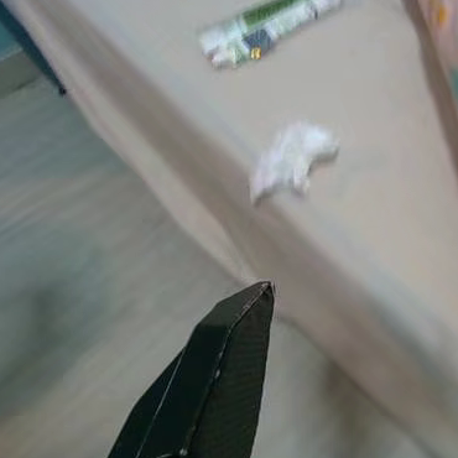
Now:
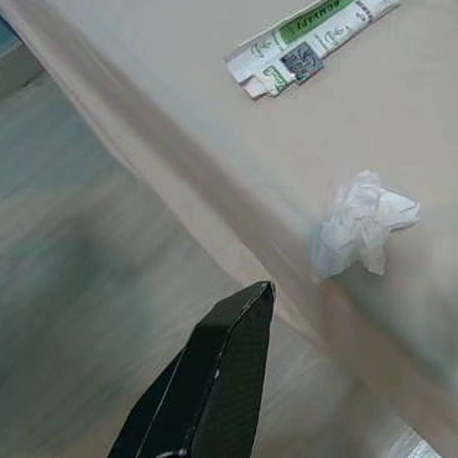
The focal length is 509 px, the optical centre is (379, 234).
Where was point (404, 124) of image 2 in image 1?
[336, 91]
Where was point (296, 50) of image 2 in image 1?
[255, 33]
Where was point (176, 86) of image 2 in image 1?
[155, 54]
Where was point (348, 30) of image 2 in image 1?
[297, 22]
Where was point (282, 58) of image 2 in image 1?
[243, 38]
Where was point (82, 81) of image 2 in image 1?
[75, 61]
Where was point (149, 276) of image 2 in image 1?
[113, 264]
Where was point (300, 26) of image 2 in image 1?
[260, 17]
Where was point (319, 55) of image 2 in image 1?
[273, 39]
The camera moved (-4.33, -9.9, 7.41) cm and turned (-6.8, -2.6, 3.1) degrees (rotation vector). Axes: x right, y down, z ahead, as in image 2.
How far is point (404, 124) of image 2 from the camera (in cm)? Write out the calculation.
In image 1: (336, 91)
Lens distortion: small
With the camera's turn undone = (336, 91) rotated by (6.8, 2.6, -3.1) degrees = (348, 26)
Parallax in y = 26 - 124 = -98 px
Pixels from centre = 26 - 234 = -208 px
Depth = (focal length * move down - pixels from centre * move ahead) / parallax = (509 * (-9.9) - (-208) * 7.41) / (-98) = (-5039.1 - (-1541.28)) / (-98) = -3497.82 / (-98) = 35.7 cm
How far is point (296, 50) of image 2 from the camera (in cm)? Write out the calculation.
In image 1: (255, 33)
Lens distortion: small
With the camera's turn undone = (255, 33) rotated by (6.8, 2.6, -3.1) degrees = (260, -31)
Parallax in y = -31 - 50 = -81 px
Pixels from centre = -31 - 234 = -265 px
Depth = (focal length * move down - pixels from centre * move ahead) / parallax = (509 * (-9.9) - (-265) * 7.41) / (-81) = (-5039.1 - (-1963.65)) / (-81) = -3075.45 / (-81) = 38.0 cm
